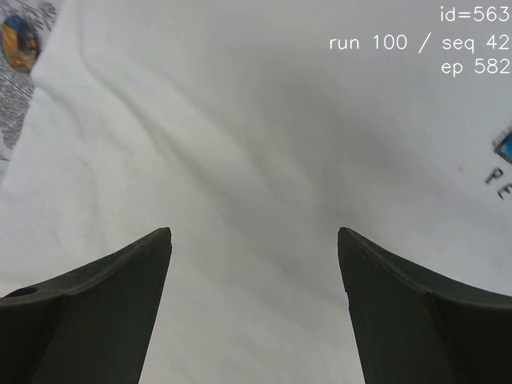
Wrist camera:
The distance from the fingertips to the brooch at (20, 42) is 0.27 metres.
